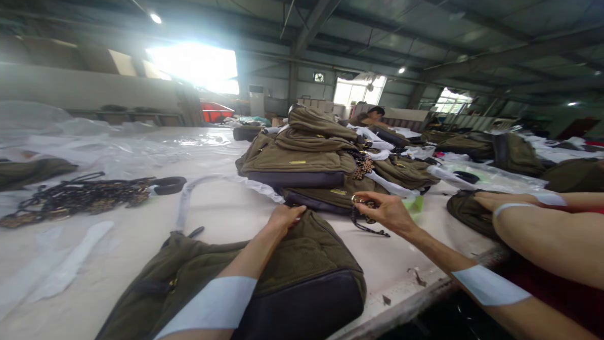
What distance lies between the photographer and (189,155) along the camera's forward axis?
31.24 inches

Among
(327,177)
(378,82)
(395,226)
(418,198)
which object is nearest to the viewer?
(395,226)

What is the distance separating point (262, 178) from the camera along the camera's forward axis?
1.426 ft

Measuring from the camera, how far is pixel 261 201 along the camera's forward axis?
49.9 centimetres

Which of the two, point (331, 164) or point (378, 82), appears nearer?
point (331, 164)

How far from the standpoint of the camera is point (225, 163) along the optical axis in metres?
0.75

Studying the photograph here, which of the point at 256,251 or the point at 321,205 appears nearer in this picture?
the point at 256,251

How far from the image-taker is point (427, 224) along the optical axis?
0.43 metres

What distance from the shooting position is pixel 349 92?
23.399 ft

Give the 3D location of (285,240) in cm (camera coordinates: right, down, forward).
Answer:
(-3.2, 18.6, 32.8)

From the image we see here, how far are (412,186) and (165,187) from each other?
0.75m

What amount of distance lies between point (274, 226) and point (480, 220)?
23.10 inches

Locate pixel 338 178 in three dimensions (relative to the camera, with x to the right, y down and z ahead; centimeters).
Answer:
(9.6, 2.8, 41.1)

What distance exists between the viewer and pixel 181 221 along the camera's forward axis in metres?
0.37

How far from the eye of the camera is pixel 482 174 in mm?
796

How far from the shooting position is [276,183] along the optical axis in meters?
0.43

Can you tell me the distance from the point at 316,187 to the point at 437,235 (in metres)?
0.34

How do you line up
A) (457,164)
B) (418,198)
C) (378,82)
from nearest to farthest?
(418,198), (457,164), (378,82)

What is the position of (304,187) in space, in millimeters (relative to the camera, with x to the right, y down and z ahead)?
(8, 62, 430)

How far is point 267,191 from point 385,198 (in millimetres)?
272

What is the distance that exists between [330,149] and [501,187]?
0.85 metres

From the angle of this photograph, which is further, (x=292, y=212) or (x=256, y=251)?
(x=292, y=212)

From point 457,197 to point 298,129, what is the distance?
582 mm
